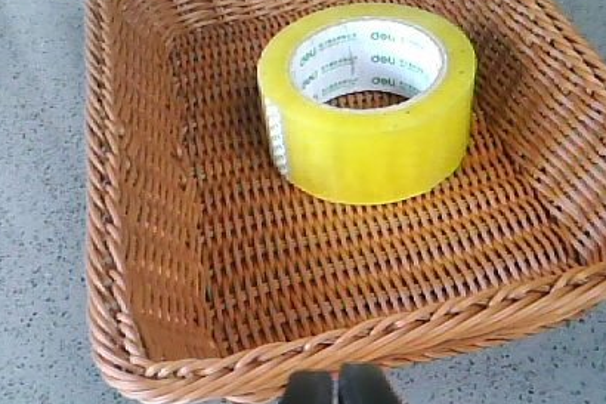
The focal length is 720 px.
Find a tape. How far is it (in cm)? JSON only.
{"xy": [361, 157], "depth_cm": 34.0}
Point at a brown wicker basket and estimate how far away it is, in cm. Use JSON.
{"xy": [234, 280], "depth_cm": 33.8}
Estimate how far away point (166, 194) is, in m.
0.349
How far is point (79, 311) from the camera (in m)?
0.346
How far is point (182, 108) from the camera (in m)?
0.425
